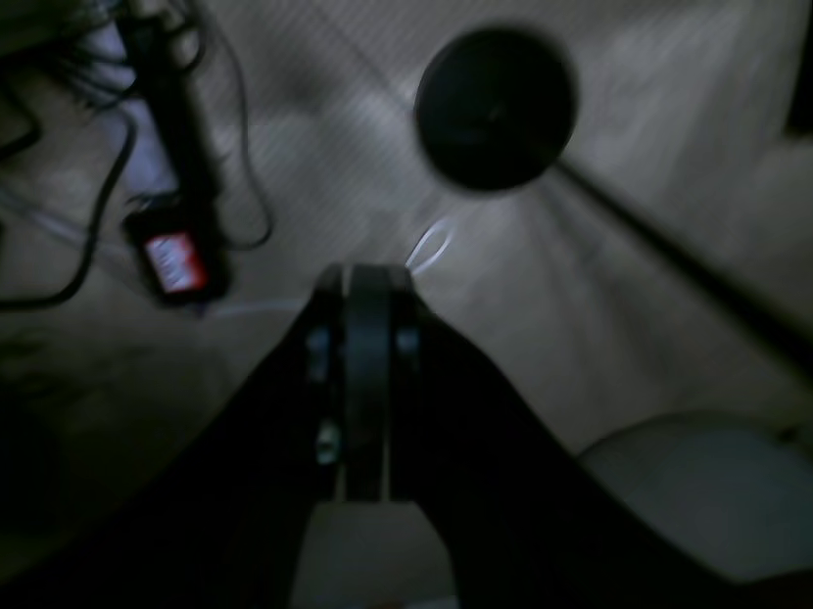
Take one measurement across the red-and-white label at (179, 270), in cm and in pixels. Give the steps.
Physical size ≈ 7.4 cm
Opposite edges: (163, 235), (189, 290)
Size in pixels = √((189 − 163)² + (290 − 235)²) = 61 px
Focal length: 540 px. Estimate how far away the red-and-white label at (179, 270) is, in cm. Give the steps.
Distance = focal length × physical size / size in pixels = 540 × 7.4 / 61 = 65.5 cm
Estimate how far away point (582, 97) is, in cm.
69.9
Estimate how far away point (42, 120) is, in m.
0.622
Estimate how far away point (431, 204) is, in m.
0.756
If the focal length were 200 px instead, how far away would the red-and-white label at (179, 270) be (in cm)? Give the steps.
Distance = focal length × physical size / size in pixels = 200 × 7.4 / 61 = 24.3 cm
